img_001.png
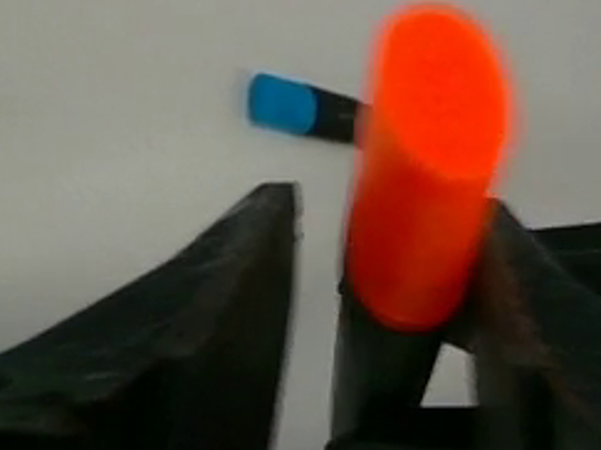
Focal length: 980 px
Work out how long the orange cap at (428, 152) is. Approximately 3.8 centimetres
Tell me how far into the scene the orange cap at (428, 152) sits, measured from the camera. Approximately 10.2 centimetres
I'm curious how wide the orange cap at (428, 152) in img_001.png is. Approximately 1.6 centimetres
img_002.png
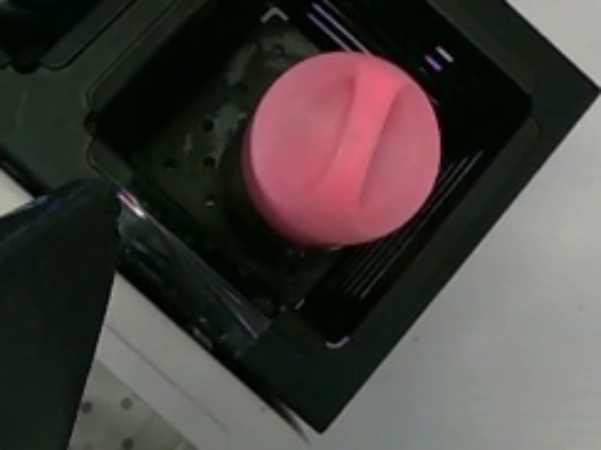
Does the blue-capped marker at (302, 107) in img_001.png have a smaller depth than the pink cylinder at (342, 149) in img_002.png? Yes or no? No
